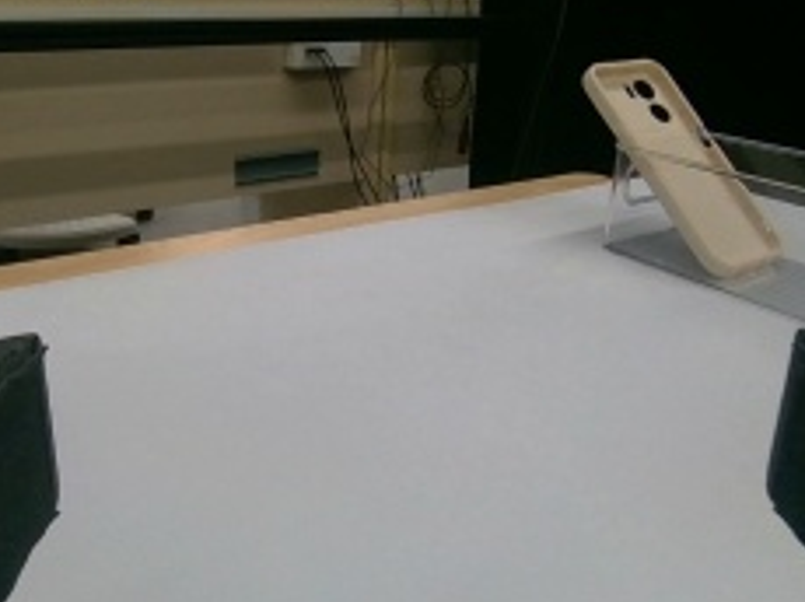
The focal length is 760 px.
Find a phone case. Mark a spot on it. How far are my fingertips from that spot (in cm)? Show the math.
Where the fingertips would meet: at (399, 358), depth ≈ 11.2 cm
Phone case: at (652, 117), depth ≈ 52.3 cm
Ahead = object depth − fingertip depth = 52.3 − 11.2 = 41.1 cm
Right of the fingertips ≈ 21.5 cm
Down from the fingertips ≈ -14.3 cm
Total distance = √(ahead² + right² + down²) = √(41.1² + 21.5² + (-14.3)²) = 48.5 cm
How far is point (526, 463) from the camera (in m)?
0.289
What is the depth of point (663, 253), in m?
0.496
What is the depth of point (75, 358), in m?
0.357
